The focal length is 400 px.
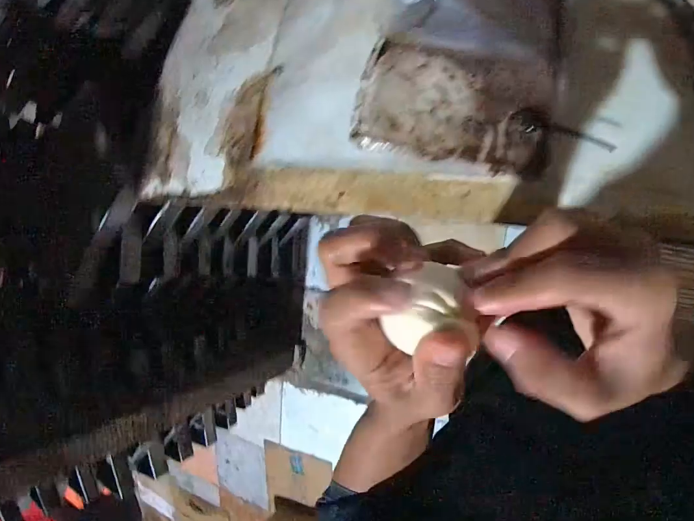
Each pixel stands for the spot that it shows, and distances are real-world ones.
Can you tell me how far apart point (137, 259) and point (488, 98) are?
0.826 meters

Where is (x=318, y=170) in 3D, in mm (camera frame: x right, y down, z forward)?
(-45, -132, 586)

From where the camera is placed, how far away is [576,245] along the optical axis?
14.1 centimetres

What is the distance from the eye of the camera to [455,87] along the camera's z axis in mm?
514

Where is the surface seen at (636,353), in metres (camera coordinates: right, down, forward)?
(0.121, 0.042, 0.136)

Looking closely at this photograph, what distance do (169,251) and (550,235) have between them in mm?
967

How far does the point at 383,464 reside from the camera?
31.6cm

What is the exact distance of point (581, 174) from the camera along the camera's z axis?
0.457 metres

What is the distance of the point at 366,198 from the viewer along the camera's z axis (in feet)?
1.862

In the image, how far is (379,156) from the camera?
0.547 meters

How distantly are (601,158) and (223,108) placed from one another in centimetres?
62.4

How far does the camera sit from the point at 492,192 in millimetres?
503

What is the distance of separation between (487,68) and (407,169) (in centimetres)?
18.8

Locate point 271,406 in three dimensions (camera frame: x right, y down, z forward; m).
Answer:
(-0.368, 0.651, 1.720)

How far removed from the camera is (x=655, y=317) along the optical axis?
0.129m

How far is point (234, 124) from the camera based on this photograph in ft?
2.149

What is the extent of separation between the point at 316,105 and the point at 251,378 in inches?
50.36
